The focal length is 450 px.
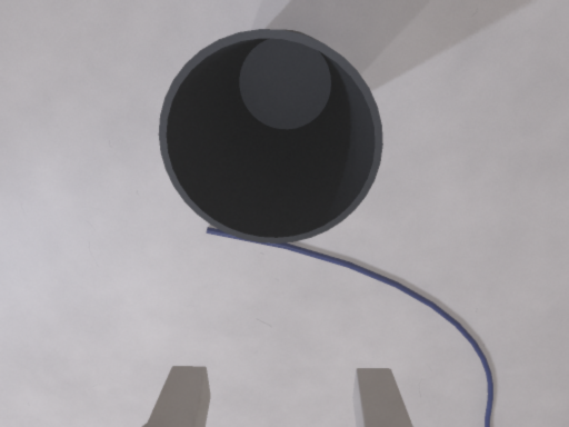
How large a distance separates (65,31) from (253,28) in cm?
11.3

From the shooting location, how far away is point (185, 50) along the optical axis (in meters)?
0.271

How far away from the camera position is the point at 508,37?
10.13 inches

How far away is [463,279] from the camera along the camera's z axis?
0.339 metres

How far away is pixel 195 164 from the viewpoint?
0.203m

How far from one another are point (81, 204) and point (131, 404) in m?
0.213

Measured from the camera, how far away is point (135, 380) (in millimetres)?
412

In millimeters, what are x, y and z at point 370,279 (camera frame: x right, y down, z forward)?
(65, 50, 343)

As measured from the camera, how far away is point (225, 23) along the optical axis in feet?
0.861

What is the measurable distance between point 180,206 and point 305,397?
214mm

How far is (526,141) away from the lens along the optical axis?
0.937 ft

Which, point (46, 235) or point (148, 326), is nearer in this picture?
point (46, 235)

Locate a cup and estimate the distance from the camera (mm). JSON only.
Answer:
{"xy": [270, 136], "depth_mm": 276}

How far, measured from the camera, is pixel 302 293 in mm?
353

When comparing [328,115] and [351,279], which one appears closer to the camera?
[328,115]

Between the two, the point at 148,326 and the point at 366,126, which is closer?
the point at 366,126

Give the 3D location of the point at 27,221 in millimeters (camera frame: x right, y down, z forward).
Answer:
(-191, 6, 336)

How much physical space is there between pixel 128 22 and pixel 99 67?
0.034m
